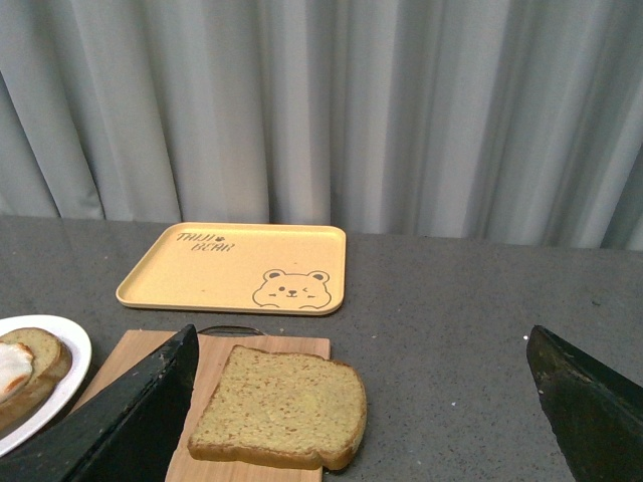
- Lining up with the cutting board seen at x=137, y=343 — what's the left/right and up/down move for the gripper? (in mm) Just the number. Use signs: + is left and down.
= +219, +253
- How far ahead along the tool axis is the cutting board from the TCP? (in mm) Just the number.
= 259
